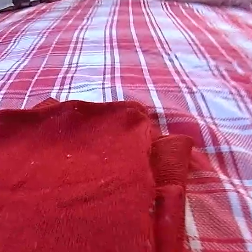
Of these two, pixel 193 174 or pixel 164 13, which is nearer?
pixel 193 174

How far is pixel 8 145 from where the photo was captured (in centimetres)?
24.7

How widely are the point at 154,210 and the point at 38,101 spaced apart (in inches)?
9.03

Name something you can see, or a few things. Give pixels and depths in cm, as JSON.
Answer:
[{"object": "rolled cuff", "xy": [174, 160], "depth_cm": 22.1}]

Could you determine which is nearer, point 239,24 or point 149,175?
point 149,175

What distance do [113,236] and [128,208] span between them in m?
0.023

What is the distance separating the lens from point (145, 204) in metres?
0.172

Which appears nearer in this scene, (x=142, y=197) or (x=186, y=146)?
(x=142, y=197)

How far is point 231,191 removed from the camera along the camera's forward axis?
8.39 inches

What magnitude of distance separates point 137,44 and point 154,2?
0.523 metres

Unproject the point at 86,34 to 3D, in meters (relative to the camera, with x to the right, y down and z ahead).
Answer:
(-0.078, -0.210, 0.608)

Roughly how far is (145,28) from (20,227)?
0.560 meters

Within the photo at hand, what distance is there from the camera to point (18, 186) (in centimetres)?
20.0

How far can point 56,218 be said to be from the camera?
16.7cm

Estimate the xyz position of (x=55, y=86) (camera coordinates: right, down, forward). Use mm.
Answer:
(-94, -58, 380)

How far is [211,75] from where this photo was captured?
1.330 feet

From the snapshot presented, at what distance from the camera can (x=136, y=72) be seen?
407mm

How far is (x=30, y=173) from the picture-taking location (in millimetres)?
213
